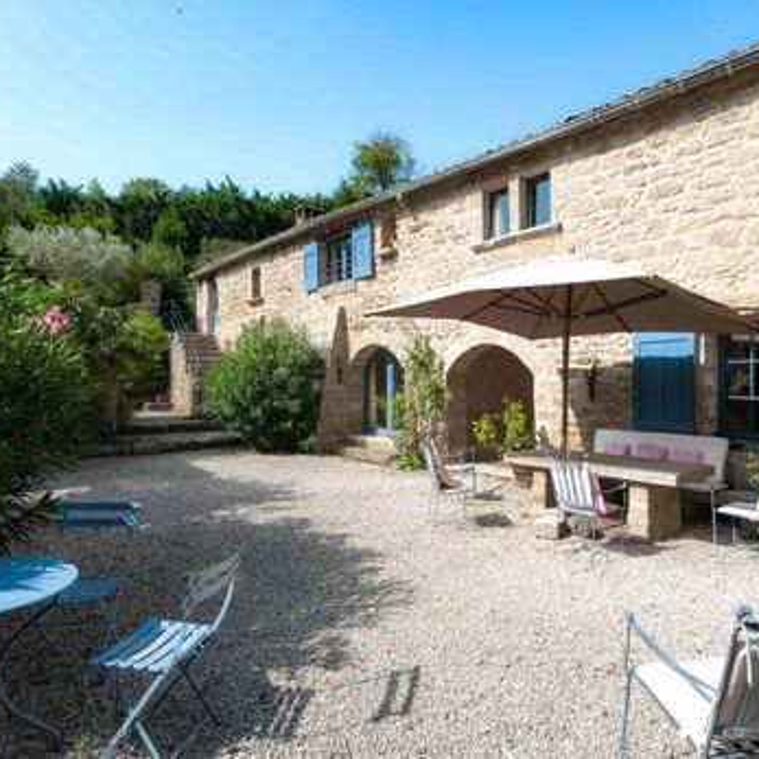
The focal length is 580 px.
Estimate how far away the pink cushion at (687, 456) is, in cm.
618.8
